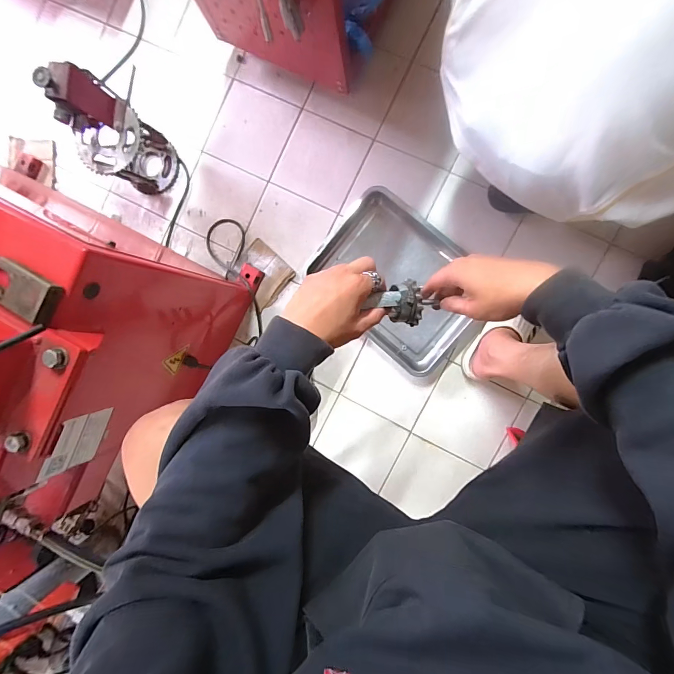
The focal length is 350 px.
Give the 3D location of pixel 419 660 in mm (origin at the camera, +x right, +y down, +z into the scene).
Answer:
(64, 253, 278)

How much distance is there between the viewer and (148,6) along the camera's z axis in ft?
3.401

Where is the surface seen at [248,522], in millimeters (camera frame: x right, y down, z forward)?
(-83, 173, 331)

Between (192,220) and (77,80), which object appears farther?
(192,220)

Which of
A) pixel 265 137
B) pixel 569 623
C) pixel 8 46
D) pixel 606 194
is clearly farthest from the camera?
pixel 8 46

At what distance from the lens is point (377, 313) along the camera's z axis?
1.324 ft

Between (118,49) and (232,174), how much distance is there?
518mm

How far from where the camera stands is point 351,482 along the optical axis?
471 mm

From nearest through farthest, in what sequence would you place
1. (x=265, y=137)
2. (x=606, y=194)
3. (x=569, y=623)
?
(x=569, y=623), (x=606, y=194), (x=265, y=137)

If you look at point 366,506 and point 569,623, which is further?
point 366,506

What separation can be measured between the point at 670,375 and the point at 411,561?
0.260 m

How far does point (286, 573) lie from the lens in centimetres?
33.9

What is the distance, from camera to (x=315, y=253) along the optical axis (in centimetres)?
87.8

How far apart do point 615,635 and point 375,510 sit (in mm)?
248

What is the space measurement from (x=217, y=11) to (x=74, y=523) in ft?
4.384

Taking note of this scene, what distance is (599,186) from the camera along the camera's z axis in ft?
1.398

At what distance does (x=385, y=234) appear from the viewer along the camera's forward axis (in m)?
0.899

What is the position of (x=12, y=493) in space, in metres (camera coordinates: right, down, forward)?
(-0.457, 0.221, 0.500)

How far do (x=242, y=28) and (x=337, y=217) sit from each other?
1.518ft

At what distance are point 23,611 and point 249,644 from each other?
838 millimetres

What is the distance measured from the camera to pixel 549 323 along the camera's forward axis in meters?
0.318

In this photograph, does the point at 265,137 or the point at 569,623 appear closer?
the point at 569,623

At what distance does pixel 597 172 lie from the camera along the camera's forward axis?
0.417m
